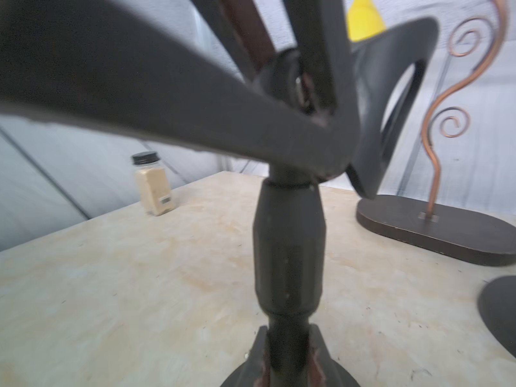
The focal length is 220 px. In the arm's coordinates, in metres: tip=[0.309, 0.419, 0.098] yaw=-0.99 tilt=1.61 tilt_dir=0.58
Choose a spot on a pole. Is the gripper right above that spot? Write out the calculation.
Pole: pixel (289, 261)
Where the gripper would land: (291, 330)
Offset right in the picture ≈ 0.002 m
Offset up in the picture ≈ -0.012 m (as if seen from straight overhead; perspective puts the point's pixel above the landing spot)
Picture right, in the arm's axes = (cos(yaw), sin(yaw)) = (cos(-0.99), sin(-0.99)) = (0.549, -0.836)
Picture up, in the arm's axes = (-sin(yaw), cos(yaw)) = (0.836, 0.549)
Move = offset right * picture right + offset up * picture up = 0.002 * (0.549, -0.836) + (-0.012) * (0.836, 0.549) = (-0.009, -0.008) m
Target = tip + move = (0.309, 0.419) + (-0.009, -0.008) = (0.300, 0.411) m
Length of the move = sqrt((-0.009)^2 + (-0.008)^2) = 0.012 m
Lined up (within 0.02 m)? 0.012 < 0.02, so yes
